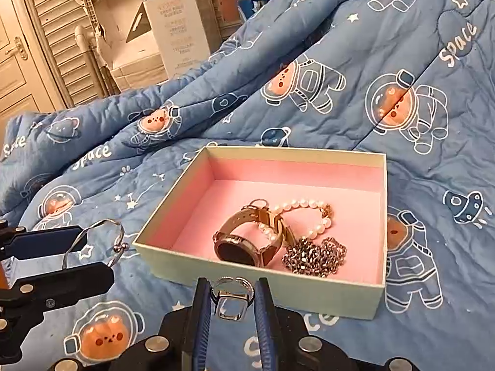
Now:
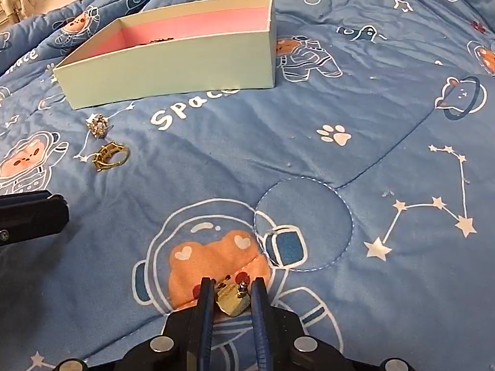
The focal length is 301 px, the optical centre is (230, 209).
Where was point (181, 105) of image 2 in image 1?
hidden
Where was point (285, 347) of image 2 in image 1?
on the gripper
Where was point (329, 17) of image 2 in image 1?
[437, 172]
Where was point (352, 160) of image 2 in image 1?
out of view
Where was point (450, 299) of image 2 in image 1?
out of view
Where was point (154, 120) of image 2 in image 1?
[247, 347]
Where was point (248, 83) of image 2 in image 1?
[348, 315]
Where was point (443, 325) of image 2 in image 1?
out of view
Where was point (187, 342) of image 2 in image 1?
on the gripper
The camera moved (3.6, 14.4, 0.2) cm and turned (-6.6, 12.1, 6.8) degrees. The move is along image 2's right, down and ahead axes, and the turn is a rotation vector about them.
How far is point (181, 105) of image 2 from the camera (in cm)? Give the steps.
Same point in image 1: hidden, so can't triangulate
Estimated depth ≈ 21.6 cm
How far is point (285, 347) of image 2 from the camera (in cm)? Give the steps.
Same point in image 1: it moves with the camera, so can't triangulate
Estimated depth ≈ 8.0 cm
